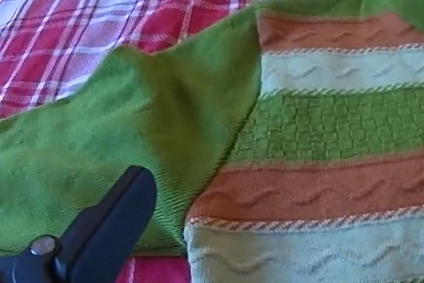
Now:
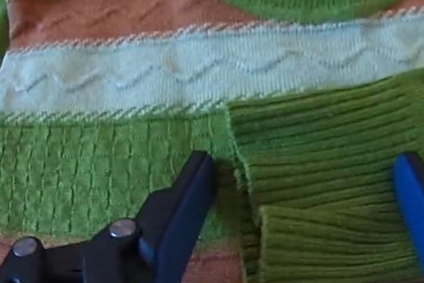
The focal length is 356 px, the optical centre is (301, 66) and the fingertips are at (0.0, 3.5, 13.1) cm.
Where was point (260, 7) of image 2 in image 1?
out of view
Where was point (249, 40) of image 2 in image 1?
out of view
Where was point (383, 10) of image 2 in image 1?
out of view
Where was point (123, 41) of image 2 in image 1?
[364, 51]
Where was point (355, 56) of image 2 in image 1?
out of view
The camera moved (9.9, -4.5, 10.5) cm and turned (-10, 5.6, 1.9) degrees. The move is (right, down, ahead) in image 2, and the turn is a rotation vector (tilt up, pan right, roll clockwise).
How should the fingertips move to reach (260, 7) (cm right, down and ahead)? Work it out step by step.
In image 1: out of view, so can't triangulate
Depth by eye ≈ 15.3 cm
Right of the camera = (x − centre x) × depth / focal length = (260 − 301) × 15.3 / 356 = -1.8 cm
Down from the camera = (y − centre y) × depth / focal length = (7 − 66) × 15.3 / 356 = -2.5 cm
From the fingertips = (right, down, depth) − fingertips = (-1.8, -2.5, 15.3) − (0.0, 3.5, 13.1) = (-1.8, -6.0, 2.2) cm
If I closed now, would that point be between the fingertips? no
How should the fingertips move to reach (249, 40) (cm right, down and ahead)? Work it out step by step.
In image 1: out of view, so can't triangulate
Depth by eye ≈ 14.3 cm
Right of the camera = (x − centre x) × depth / focal length = (249 − 301) × 14.3 / 356 = -2.1 cm
Down from the camera = (y − centre y) × depth / focal length = (40 − 66) × 14.3 / 356 = -1.0 cm
From the fingertips = (right, down, depth) − fingertips = (-2.1, -1.0, 14.3) − (0.0, 3.5, 13.1) = (-2.1, -4.5, 1.2) cm
If I closed now, would that point be between the fingertips? no
